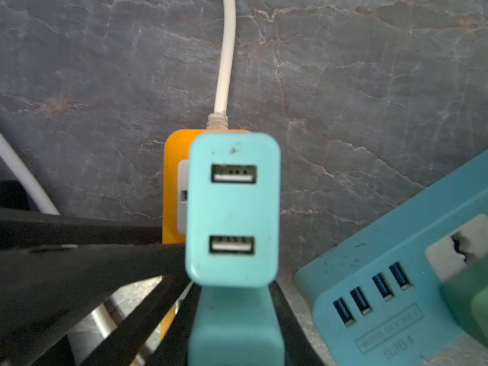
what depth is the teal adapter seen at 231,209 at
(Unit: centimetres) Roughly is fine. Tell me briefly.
The camera is 6 cm from the teal adapter seen at 231,209.
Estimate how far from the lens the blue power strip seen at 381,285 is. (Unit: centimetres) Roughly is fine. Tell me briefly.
Roughly 10 cm.
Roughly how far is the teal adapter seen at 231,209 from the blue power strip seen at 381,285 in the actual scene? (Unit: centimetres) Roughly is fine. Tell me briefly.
It comes to 9 cm.
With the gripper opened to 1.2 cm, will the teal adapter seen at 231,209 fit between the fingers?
no
